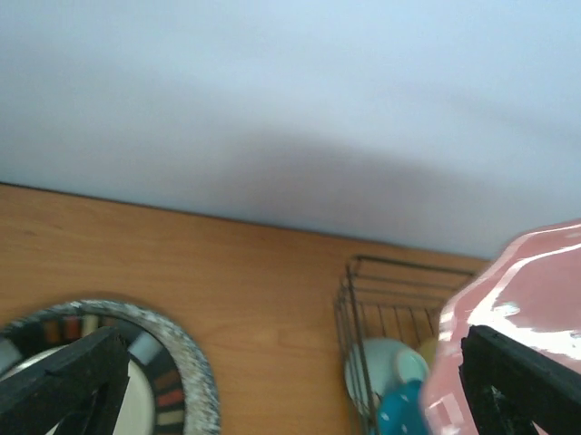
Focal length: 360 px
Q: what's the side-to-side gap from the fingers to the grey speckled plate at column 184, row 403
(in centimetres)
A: 11.2 centimetres left
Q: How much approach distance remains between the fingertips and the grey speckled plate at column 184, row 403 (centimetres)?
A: 18.3 centimetres
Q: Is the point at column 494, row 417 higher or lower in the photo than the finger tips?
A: lower
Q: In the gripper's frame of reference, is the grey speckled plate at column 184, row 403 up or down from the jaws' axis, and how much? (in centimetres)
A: 26.2 centimetres down
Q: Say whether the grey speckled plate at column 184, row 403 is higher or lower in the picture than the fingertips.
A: lower
